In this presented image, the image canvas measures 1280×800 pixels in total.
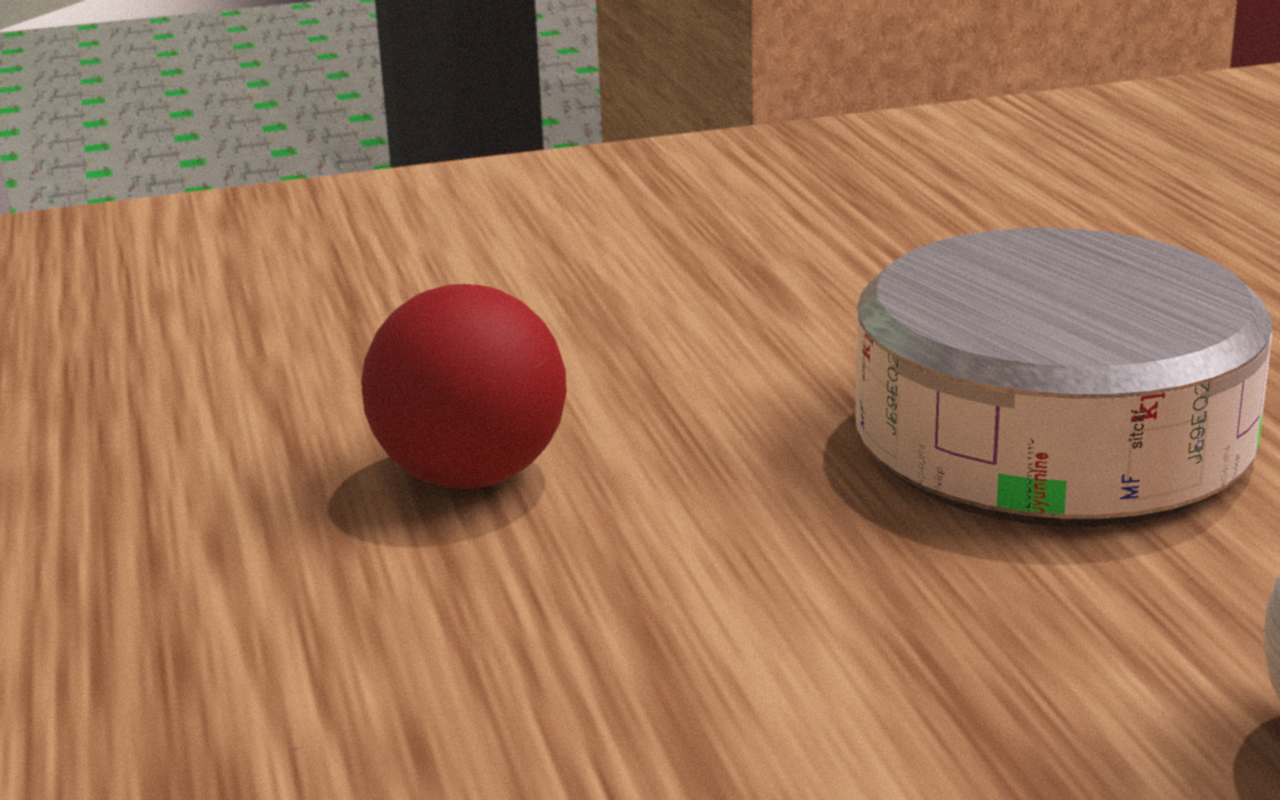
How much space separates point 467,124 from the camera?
120.96 inches

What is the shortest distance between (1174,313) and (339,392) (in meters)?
0.191

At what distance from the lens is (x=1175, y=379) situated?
1.179ft

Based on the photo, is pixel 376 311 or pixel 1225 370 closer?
pixel 1225 370

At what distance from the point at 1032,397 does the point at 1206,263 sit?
0.072m

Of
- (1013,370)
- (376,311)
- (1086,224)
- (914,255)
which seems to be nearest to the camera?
(1013,370)

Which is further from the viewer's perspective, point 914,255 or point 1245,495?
point 914,255

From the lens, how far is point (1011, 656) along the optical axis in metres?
0.333

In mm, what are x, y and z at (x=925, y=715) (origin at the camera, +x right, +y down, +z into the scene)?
(48, 53, 317)

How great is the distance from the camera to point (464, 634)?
1.133 ft

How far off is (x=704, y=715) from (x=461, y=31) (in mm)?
2780

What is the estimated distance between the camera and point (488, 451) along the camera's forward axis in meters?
0.378

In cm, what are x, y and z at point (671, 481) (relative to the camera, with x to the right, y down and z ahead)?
(0.7, 1.7, 39.7)

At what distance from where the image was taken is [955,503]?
14.93 inches

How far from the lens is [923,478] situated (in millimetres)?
381

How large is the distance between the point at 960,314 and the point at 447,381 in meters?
0.105

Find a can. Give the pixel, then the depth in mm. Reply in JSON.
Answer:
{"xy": [1061, 375], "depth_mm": 359}

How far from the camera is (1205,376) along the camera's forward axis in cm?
36.2
